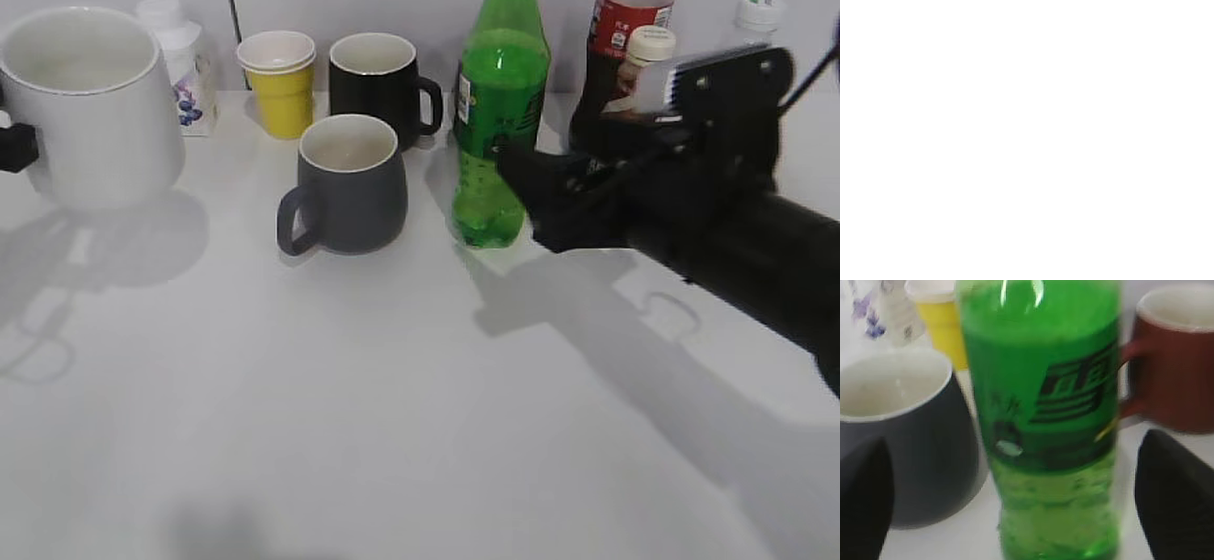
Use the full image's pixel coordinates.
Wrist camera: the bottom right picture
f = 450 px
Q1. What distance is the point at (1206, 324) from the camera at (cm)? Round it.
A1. I'd say 35 centimetres.

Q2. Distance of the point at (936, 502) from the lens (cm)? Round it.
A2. Around 28 centimetres.

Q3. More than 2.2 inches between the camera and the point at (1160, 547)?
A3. yes

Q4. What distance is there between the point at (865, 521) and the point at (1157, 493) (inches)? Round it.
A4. Estimated: 3 inches.

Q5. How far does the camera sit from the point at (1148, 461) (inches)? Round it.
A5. About 4 inches.

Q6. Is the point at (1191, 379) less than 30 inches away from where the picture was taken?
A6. yes

